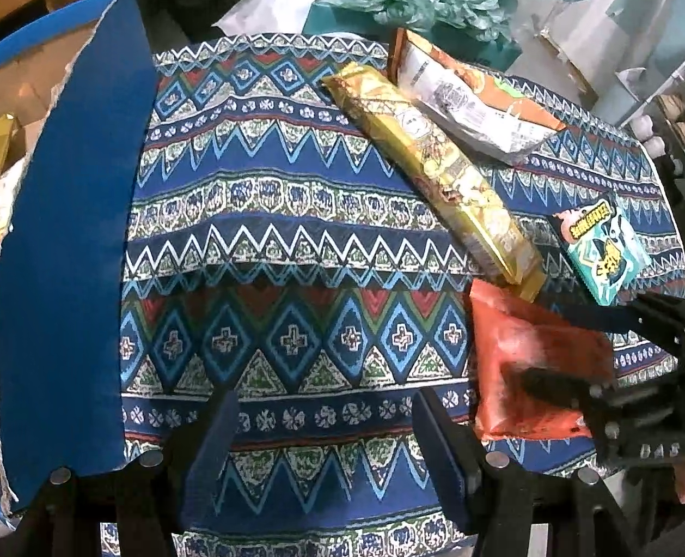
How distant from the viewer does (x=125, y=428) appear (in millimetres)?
152

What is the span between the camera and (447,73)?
0.656 feet

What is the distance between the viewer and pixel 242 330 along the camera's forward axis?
0.165 metres

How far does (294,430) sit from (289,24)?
432 mm

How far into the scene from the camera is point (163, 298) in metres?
0.177

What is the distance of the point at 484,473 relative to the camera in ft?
0.224

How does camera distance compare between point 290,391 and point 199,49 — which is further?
point 199,49

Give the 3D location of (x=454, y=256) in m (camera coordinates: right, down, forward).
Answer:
(0.080, -0.016, 0.229)

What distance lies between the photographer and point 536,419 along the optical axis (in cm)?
16.4

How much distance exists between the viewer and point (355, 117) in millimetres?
233

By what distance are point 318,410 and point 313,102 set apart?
21.9 centimetres

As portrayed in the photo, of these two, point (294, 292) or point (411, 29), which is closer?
point (294, 292)

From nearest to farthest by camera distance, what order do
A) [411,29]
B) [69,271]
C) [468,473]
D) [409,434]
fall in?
[468,473] < [69,271] < [409,434] < [411,29]

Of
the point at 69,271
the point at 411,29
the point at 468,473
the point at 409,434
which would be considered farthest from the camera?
the point at 411,29

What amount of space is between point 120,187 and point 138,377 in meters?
0.121

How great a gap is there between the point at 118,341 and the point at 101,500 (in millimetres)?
140

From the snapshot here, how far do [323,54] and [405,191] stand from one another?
0.150 metres

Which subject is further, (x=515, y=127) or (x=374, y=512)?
(x=515, y=127)

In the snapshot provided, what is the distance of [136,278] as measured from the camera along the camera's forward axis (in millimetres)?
182

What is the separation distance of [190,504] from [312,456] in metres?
0.103

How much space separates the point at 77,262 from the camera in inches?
4.75

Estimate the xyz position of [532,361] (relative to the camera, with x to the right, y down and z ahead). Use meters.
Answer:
(0.120, 0.049, 0.180)

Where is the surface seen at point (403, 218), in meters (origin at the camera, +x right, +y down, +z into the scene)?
(0.042, -0.042, 0.226)
